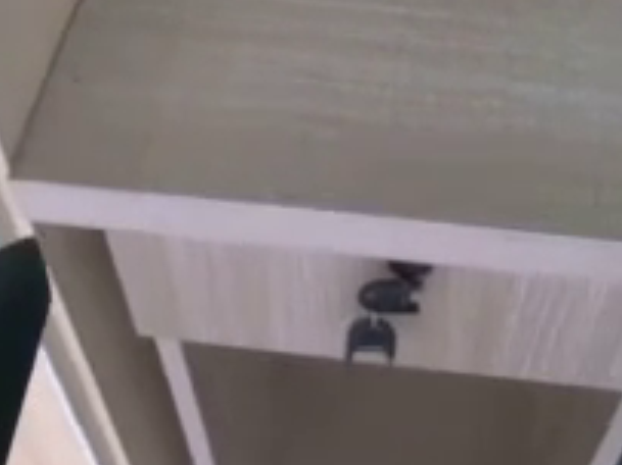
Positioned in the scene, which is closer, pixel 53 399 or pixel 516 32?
pixel 516 32

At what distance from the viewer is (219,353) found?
0.688m

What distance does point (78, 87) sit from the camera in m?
0.450

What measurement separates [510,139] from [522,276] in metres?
0.061

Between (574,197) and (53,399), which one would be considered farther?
(53,399)

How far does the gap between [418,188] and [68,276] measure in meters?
0.185

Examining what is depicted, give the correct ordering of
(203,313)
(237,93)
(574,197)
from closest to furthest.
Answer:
(574,197)
(237,93)
(203,313)

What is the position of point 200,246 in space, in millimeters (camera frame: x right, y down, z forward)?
(-48, 8, 455)

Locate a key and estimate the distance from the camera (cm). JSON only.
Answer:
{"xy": [387, 316], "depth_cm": 47.8}

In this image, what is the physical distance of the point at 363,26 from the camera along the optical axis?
47.3 cm

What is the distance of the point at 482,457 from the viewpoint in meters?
0.952

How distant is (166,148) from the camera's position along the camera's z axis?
0.426 metres

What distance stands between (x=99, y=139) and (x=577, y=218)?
0.200 metres

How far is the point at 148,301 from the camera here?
0.506 m

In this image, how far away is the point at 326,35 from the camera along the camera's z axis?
46.9 centimetres

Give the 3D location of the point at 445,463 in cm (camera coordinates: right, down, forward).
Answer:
(13.1, 22.3, 94.8)

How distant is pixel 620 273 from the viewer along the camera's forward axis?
0.406 m

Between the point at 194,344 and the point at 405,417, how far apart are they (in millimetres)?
423
